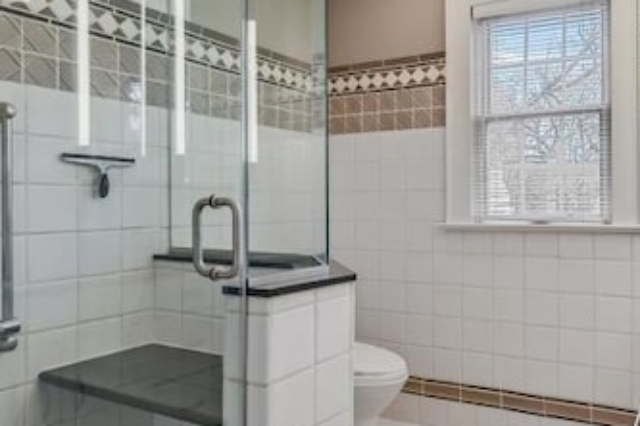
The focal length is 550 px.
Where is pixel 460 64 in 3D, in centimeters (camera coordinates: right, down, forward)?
(69, -72, 260)

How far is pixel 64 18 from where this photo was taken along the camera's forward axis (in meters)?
1.96

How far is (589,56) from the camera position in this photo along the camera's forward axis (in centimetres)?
227

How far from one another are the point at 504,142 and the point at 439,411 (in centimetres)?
136

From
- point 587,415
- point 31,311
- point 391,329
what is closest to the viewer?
point 31,311

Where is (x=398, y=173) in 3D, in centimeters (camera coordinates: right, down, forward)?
(43, -21, 284)

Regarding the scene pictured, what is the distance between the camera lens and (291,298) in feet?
4.39

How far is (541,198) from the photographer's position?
2.41 meters

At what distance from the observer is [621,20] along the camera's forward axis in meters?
2.14

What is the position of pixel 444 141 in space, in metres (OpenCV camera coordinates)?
(0.63, -0.36, 2.66)

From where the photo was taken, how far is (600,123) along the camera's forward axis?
2.24 metres

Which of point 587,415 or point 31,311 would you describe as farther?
point 587,415

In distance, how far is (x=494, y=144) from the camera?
2.54m

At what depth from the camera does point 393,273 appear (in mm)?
2865

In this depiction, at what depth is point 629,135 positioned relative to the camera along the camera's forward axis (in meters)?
2.13

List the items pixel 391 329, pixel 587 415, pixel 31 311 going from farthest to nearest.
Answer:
pixel 391 329 > pixel 587 415 > pixel 31 311

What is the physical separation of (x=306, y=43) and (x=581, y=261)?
1.47m

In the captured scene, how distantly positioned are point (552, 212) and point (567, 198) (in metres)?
0.09

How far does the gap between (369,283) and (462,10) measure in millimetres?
1462

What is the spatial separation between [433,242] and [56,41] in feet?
5.65

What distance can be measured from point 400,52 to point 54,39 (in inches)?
61.5

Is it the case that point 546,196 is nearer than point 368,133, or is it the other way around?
point 546,196
